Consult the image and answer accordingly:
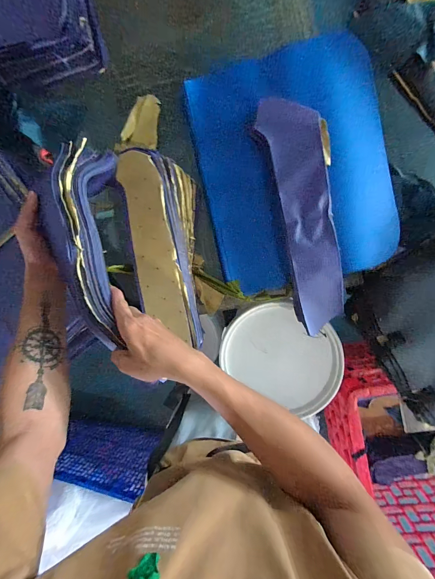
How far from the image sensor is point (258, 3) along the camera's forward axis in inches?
24.47

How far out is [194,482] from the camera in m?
0.341

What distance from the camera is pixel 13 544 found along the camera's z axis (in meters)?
0.236

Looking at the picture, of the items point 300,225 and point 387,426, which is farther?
point 387,426

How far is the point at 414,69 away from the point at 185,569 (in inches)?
35.34

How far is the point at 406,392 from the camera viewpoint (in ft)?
1.835

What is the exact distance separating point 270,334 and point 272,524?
468 millimetres

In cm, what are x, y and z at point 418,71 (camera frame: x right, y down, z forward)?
(42.3, -45.9, 58.6)

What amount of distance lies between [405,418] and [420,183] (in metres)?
0.527

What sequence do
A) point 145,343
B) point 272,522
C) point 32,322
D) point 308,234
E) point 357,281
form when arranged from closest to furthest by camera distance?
point 272,522 → point 145,343 → point 32,322 → point 308,234 → point 357,281

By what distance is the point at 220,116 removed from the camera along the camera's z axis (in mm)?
585

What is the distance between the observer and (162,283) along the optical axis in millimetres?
560

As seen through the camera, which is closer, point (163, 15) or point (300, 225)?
point (300, 225)

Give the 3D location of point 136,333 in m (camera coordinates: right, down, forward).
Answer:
(-0.104, 0.057, 0.358)

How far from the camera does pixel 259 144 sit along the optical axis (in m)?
0.566

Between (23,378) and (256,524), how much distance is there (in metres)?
0.330

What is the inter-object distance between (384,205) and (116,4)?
74.3cm

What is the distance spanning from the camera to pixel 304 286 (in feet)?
1.832

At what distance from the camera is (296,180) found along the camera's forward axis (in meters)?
0.547

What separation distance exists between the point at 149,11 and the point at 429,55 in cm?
61.8

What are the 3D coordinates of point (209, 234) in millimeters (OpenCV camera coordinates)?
(-18, -128, 649)

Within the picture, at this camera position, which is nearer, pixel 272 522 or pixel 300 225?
pixel 272 522

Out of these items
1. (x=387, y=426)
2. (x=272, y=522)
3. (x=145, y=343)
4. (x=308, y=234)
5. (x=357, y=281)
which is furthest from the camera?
(x=387, y=426)
